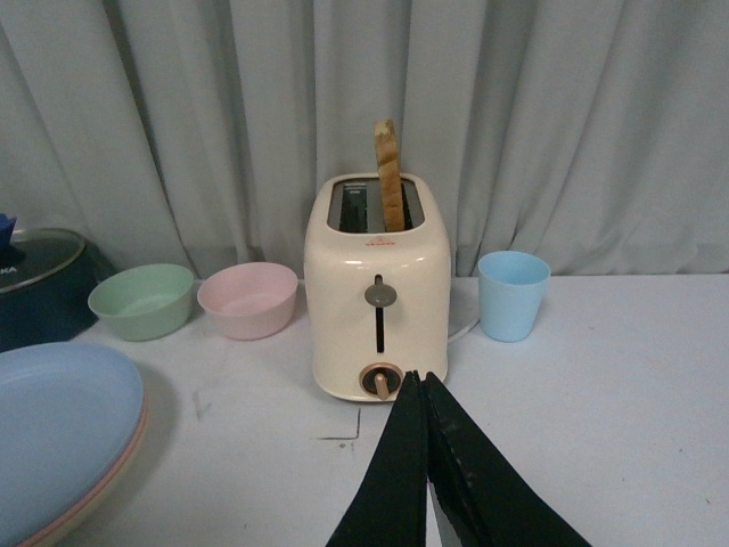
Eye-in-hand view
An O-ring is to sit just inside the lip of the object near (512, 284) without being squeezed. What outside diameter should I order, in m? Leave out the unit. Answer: 0.069
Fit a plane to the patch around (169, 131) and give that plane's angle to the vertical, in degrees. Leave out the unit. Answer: 1
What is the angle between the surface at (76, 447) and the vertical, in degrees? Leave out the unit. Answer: 86
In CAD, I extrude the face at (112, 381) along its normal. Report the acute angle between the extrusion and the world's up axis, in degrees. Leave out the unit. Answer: 48
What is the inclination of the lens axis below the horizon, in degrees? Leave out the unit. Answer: 31
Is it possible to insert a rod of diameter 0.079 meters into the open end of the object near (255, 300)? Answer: Yes
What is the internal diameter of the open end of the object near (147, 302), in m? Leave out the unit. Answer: 0.110
